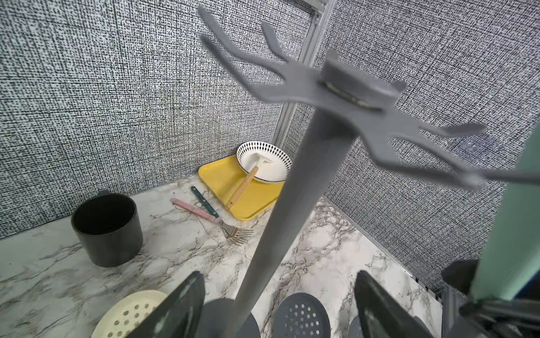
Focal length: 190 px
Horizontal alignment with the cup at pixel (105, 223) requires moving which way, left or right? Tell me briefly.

left

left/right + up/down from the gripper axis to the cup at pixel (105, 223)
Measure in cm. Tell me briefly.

You'd move 30.6 cm left and 14.1 cm down.

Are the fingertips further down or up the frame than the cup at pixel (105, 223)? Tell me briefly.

In the frame, the fingertips appear further down.

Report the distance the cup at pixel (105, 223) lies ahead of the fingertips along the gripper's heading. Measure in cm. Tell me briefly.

20.1 cm or so.

